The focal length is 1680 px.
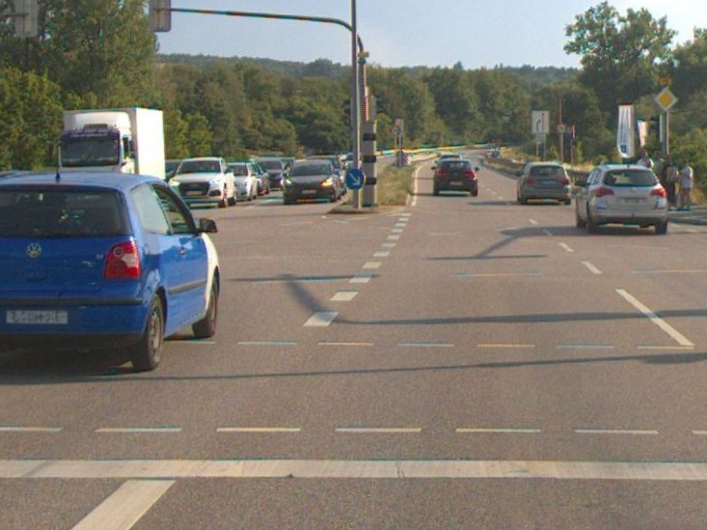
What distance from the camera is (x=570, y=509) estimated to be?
7.54 metres

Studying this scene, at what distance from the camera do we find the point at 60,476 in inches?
341

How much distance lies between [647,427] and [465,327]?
6.29 m

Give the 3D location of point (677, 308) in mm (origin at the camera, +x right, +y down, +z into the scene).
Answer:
(3518, 457, 18071)

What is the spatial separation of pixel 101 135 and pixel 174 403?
47.3m

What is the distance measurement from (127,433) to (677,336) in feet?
22.3

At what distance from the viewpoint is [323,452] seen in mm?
9182

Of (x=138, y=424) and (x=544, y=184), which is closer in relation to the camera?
(x=138, y=424)

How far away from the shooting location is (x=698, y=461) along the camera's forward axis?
344 inches

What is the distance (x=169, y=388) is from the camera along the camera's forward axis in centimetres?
1194

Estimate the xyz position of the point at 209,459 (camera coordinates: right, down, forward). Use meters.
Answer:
(-0.74, 0.97, 8.95)

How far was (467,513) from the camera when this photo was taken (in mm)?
7496

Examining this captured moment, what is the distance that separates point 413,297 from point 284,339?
4702mm

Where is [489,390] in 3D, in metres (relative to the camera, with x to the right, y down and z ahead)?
(0.94, 0.83, 11.62)

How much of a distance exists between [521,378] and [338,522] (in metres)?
5.12

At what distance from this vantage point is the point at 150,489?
821cm

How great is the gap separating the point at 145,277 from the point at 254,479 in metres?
4.27

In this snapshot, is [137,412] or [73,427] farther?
[137,412]

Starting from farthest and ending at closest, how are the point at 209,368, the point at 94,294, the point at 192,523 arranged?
the point at 209,368 > the point at 94,294 > the point at 192,523

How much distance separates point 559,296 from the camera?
1967 cm

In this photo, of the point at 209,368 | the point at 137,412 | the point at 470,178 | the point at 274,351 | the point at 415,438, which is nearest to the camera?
the point at 415,438

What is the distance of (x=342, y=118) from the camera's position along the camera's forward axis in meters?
47.0

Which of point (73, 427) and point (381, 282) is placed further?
point (381, 282)
